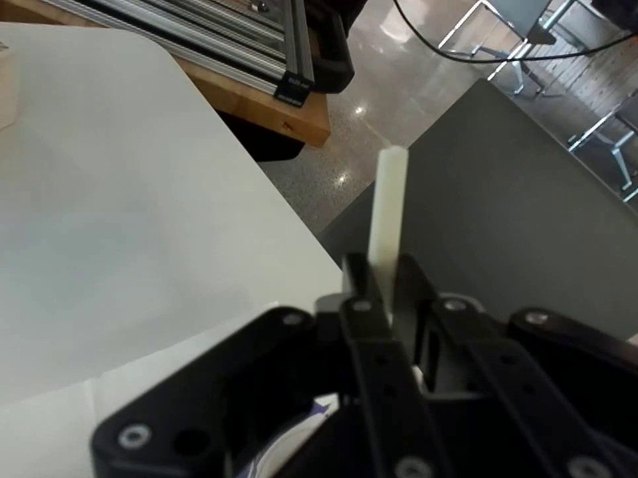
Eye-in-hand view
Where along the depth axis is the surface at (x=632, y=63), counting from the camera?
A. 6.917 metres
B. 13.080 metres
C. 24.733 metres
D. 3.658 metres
D

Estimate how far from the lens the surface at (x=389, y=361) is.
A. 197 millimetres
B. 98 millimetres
B

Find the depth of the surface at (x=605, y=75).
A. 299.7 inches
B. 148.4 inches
B

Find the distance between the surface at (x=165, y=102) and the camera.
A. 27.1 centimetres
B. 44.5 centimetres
B

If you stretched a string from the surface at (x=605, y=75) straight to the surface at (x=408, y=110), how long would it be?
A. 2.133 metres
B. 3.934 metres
A

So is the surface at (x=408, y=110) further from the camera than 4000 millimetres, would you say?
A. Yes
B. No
B

